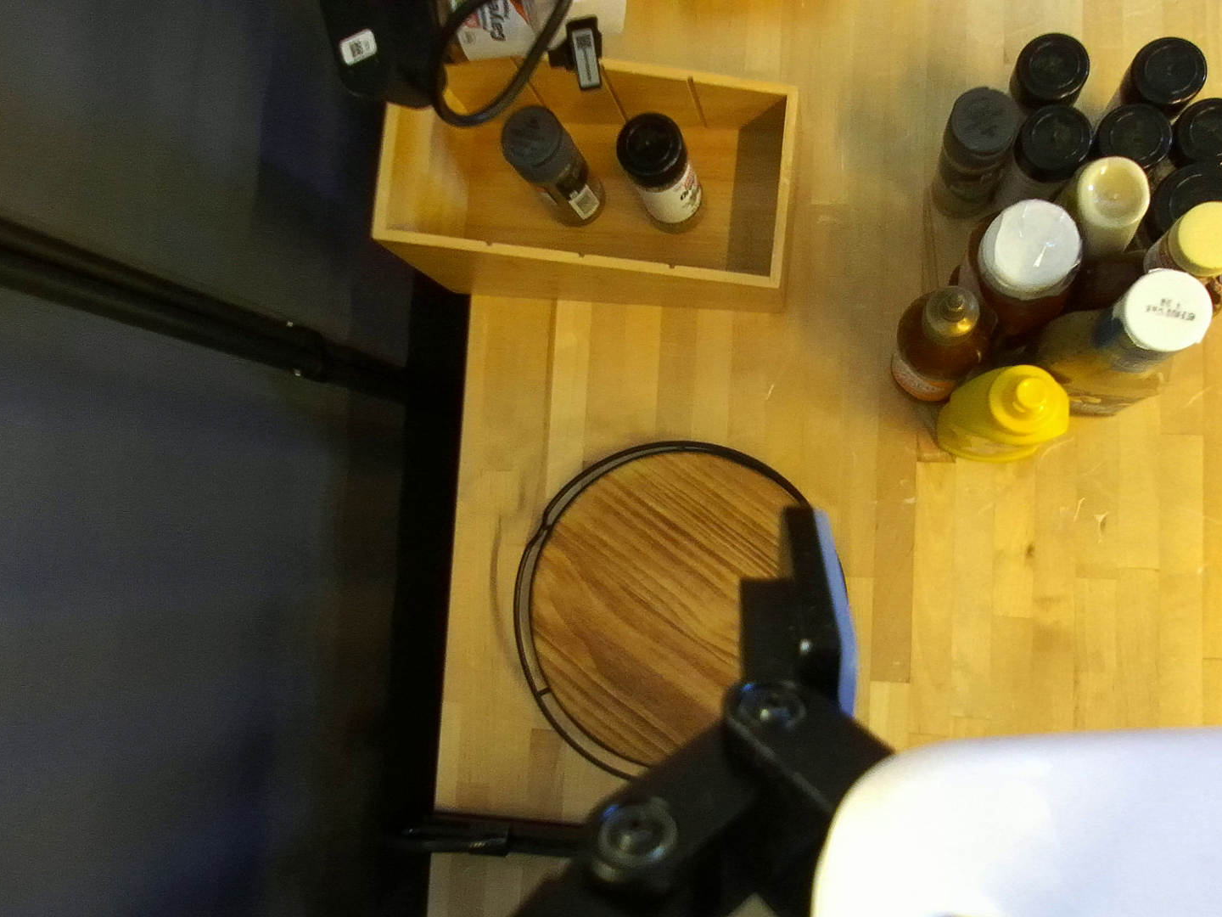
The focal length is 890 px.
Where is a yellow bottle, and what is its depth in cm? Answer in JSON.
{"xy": [1005, 412], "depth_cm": 51.7}
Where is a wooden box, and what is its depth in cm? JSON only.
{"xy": [535, 262], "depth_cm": 61.5}
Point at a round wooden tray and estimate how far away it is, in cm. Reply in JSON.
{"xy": [659, 530], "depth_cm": 65.4}
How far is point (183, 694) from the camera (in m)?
0.633
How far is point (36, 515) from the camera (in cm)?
52.4
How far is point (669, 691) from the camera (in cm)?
64.4
